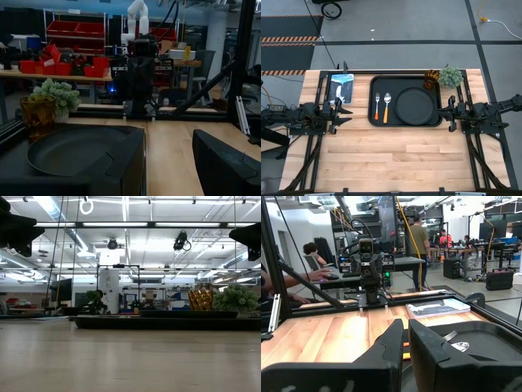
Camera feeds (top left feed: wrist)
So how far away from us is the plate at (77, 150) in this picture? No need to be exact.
Approx. 51 centimetres.
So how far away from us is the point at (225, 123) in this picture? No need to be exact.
Approx. 74 centimetres.
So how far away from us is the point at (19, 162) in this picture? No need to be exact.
Approx. 46 centimetres.
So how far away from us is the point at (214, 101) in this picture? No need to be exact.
Approx. 282 centimetres.
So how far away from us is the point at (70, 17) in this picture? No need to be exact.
Approx. 425 centimetres.
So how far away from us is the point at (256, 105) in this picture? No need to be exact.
Approx. 296 centimetres.
